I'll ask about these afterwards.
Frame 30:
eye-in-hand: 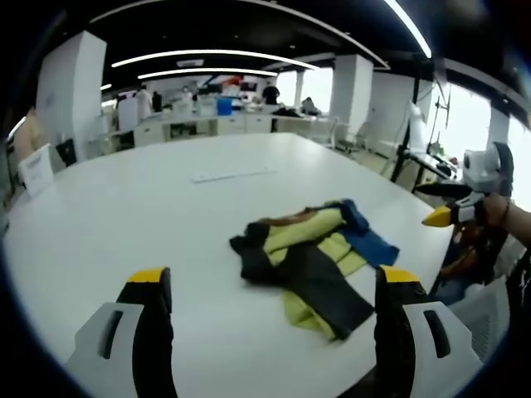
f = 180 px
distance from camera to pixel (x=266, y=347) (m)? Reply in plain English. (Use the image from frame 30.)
The distance from the camera to pixel (x=266, y=347) is 0.15 m.
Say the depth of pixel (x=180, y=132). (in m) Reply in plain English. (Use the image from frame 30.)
By my estimate, pixel (x=180, y=132) is 3.89 m from the camera.
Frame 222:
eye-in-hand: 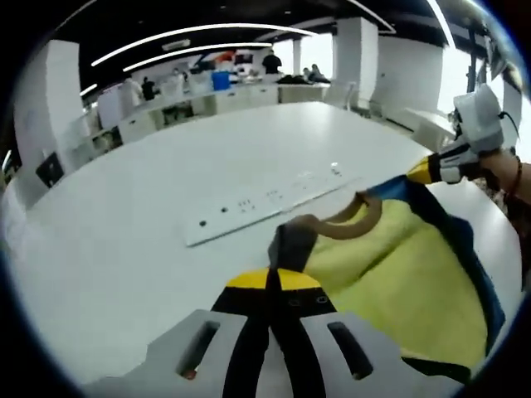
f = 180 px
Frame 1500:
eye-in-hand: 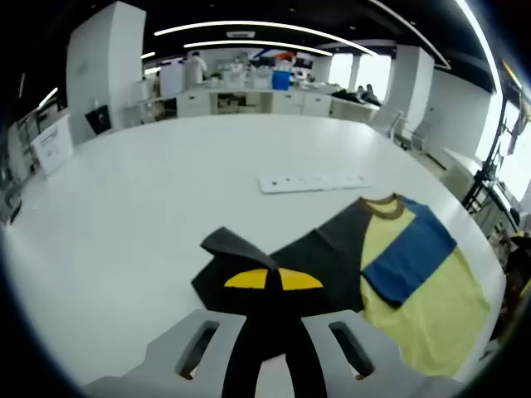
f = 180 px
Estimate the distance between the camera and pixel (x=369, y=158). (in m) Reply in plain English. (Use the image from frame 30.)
The depth of pixel (x=369, y=158) is 3.92 m.
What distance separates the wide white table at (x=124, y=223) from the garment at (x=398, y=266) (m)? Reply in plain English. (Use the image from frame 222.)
The garment at (x=398, y=266) lies at a distance from the wide white table at (x=124, y=223) of about 0.37 m.
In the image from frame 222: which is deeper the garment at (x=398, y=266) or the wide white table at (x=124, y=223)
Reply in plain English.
Of the garment at (x=398, y=266) and the wide white table at (x=124, y=223), the one sitting further away is the wide white table.
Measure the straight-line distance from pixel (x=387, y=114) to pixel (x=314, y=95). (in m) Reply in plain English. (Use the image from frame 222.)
From pixel (x=387, y=114) to pixel (x=314, y=95) it is 2.70 m.
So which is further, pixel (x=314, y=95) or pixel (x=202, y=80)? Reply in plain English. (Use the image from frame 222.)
Seen from the camera, of pixel (x=314, y=95) and pixel (x=202, y=80) the further one is pixel (x=314, y=95).
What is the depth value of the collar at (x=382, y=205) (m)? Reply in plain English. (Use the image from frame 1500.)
Looking through the camera, the collar at (x=382, y=205) is about 0.33 m away.
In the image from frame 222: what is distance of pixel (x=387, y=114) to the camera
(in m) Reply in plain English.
The distance between the camera and pixel (x=387, y=114) comes out to 3.54 m.
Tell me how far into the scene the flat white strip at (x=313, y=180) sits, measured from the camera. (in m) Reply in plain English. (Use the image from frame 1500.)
Along the camera's viewing axis, the flat white strip at (x=313, y=180) is 0.38 m out.
